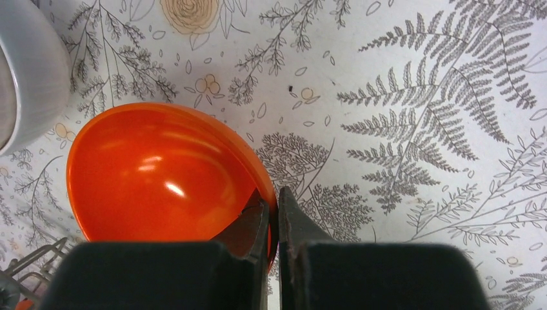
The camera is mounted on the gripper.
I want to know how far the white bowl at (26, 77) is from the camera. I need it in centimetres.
I'd say 14.7 centimetres.

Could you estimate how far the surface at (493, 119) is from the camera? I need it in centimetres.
Around 15.9 centimetres.

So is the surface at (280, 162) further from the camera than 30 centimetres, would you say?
No.

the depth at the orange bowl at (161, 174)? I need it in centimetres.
I'd say 15.9 centimetres.

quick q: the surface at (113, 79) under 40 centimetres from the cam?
Yes.

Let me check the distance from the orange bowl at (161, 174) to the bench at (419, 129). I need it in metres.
About 0.156 metres, straight-line.

